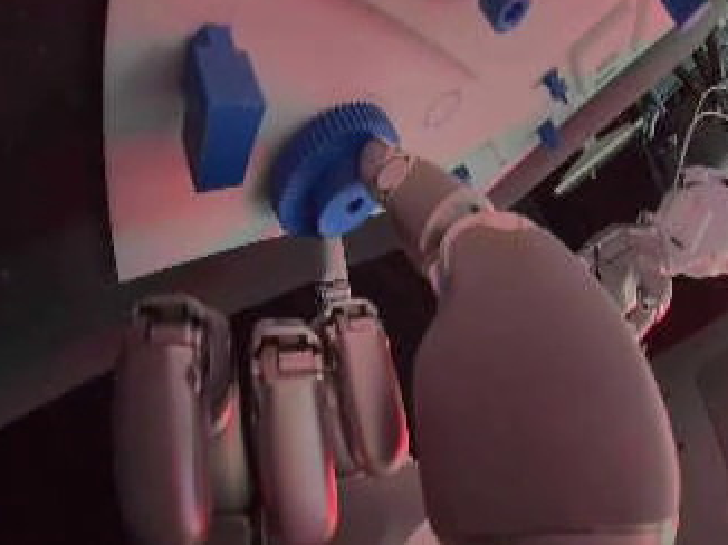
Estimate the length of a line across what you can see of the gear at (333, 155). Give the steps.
Actual size ≈ 5.1 cm
Edge pixels: (308, 235), (351, 103)
Size in the image = √((351 − 308)² + (235 − 103)²) = 139 px
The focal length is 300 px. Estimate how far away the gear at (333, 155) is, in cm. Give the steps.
Depth = focal length × actual size / size in the image = 300 × 5.1 / 139 = 11.0 cm
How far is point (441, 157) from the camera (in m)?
0.212
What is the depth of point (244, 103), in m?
0.052
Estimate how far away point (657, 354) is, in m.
2.158
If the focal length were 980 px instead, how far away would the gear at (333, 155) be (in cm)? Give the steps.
Depth = focal length × actual size / size in the image = 980 × 5.1 / 139 = 36.0 cm
